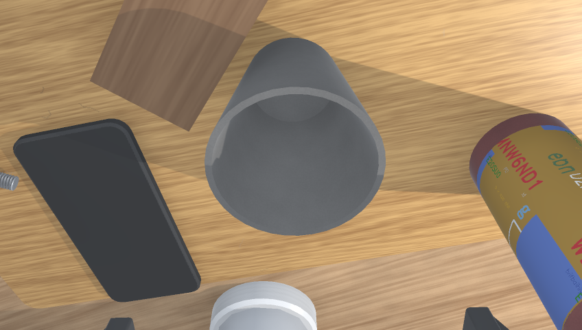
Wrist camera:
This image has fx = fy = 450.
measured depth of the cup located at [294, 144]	26.2 cm
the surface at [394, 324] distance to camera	40.2 cm
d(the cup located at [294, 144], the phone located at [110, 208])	14.1 cm
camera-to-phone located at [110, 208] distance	31.1 cm
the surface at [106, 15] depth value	24.4 cm
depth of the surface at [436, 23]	24.8 cm
